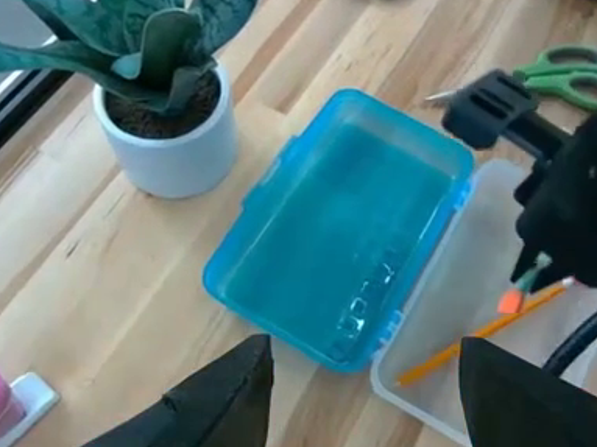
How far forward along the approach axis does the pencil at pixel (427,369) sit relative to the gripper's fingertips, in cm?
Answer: 23.1 centimetres
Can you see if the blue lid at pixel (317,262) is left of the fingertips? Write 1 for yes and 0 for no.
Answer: 1
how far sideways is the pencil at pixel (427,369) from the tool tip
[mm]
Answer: right 62 millimetres
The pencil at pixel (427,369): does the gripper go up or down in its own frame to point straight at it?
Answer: down
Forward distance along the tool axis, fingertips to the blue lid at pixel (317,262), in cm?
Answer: 28.1 centimetres
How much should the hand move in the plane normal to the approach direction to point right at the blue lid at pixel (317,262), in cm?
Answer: left 2.1 centimetres / down 7.2 centimetres
